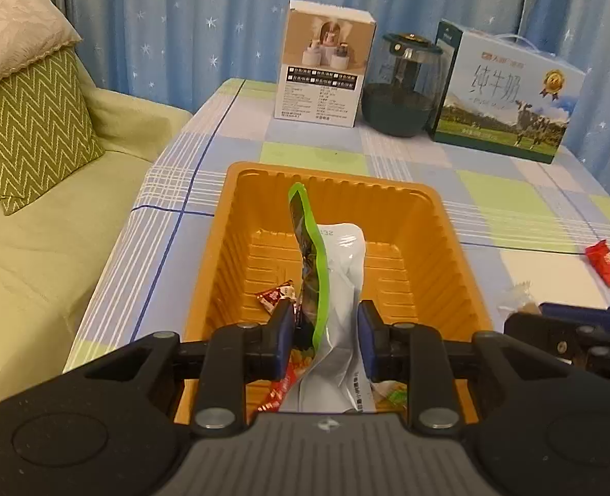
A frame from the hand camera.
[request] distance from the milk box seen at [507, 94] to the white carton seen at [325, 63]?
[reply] 32.0 cm
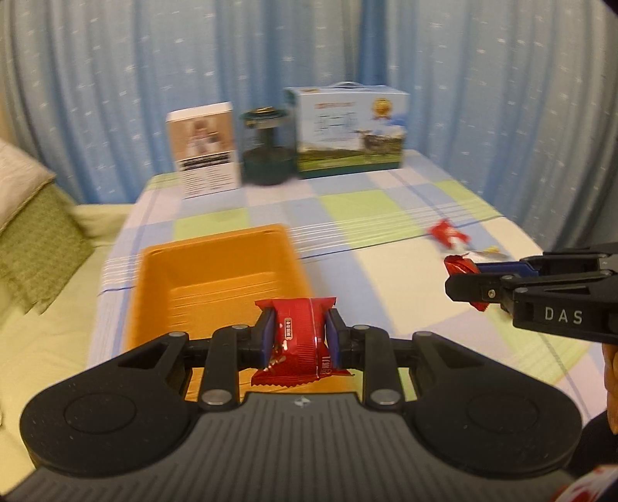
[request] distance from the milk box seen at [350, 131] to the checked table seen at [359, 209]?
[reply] 19.9 cm
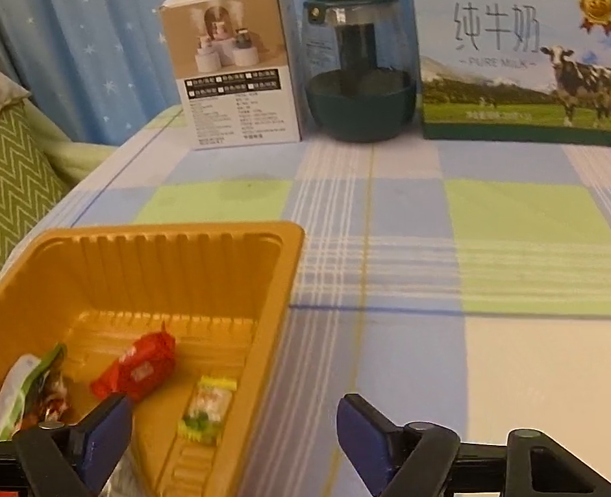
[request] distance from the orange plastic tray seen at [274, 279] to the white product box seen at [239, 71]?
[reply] 32.8 cm
